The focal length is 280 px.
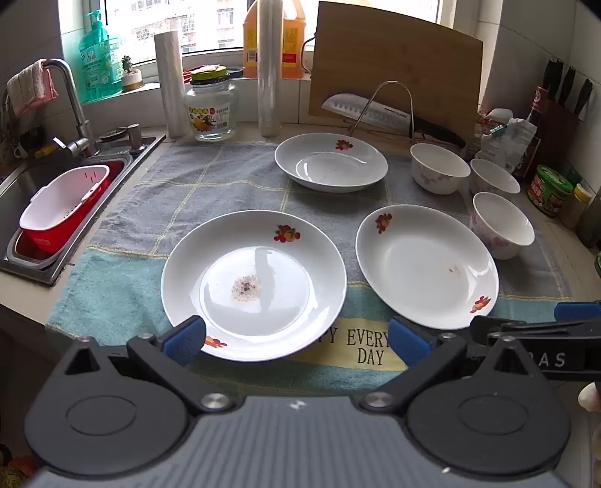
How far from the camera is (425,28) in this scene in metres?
0.381

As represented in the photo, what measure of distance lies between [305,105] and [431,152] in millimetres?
295

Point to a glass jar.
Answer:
(212, 109)

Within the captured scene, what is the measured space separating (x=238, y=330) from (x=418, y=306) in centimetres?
18.7

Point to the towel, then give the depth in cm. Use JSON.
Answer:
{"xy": [225, 180], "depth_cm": 41.9}

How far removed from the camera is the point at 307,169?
0.445m

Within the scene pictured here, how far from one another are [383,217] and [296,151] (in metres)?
0.212

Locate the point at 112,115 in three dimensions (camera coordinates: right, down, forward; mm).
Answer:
(-505, -374, 571)

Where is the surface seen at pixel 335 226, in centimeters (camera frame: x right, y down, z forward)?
(4.9, -3.4, 36.4)

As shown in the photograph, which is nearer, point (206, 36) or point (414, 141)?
point (414, 141)

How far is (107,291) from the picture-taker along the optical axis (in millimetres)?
276

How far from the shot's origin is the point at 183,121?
53.8 cm

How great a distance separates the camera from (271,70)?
17.57 inches

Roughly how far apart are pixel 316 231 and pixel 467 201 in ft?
1.012

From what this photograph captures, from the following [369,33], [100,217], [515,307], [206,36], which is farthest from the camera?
[206,36]

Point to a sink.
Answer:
[22, 210]

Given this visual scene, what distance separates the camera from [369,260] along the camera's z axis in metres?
0.306

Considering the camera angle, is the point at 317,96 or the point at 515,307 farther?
the point at 317,96

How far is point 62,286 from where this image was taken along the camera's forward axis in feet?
0.900

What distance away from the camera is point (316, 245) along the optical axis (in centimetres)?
30.6

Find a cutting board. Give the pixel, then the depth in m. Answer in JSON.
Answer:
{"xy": [394, 64], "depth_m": 0.430}
